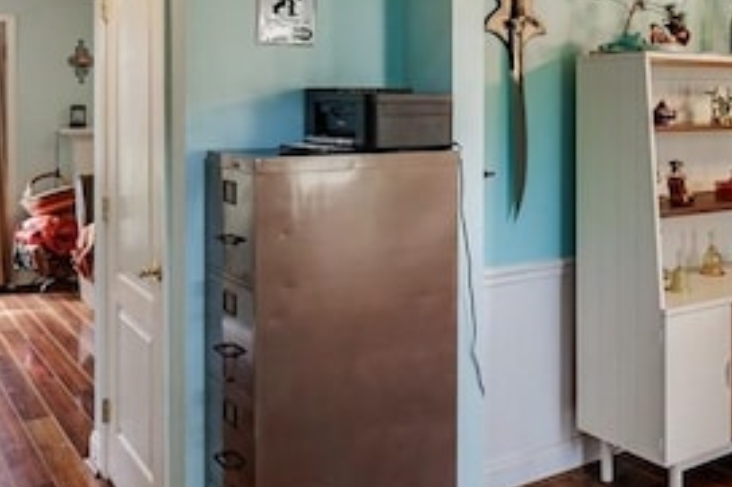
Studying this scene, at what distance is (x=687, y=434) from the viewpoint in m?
3.13

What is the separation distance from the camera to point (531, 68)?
3324 millimetres

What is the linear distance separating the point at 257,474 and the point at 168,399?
1.76 ft

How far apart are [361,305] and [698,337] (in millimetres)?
1356

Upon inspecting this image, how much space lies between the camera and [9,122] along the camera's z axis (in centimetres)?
710

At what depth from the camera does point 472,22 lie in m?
2.72

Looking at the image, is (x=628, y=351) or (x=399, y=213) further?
(x=628, y=351)

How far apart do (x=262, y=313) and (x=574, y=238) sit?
1.59 meters

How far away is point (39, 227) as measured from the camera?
266 inches

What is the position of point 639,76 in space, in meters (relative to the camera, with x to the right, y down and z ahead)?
(1.00, -0.61, 3.06)

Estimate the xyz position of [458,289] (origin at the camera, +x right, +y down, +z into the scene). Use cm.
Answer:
(30, 14, 281)

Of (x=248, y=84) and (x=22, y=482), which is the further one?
(x=22, y=482)

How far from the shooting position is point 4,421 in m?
4.41

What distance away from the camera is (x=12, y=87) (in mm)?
7073

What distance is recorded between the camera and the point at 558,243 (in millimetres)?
3502

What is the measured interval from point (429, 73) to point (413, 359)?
0.91m

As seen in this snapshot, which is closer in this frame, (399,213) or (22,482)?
(399,213)

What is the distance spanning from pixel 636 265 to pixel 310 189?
4.50 ft

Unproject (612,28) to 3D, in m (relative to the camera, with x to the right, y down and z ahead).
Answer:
(1.03, -0.90, 3.49)

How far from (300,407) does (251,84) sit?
0.97 m

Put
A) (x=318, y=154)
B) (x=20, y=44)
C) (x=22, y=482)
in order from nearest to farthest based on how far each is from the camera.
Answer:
(x=318, y=154)
(x=22, y=482)
(x=20, y=44)

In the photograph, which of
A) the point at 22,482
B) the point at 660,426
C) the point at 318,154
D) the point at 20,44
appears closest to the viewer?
the point at 318,154

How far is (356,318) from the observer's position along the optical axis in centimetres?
254
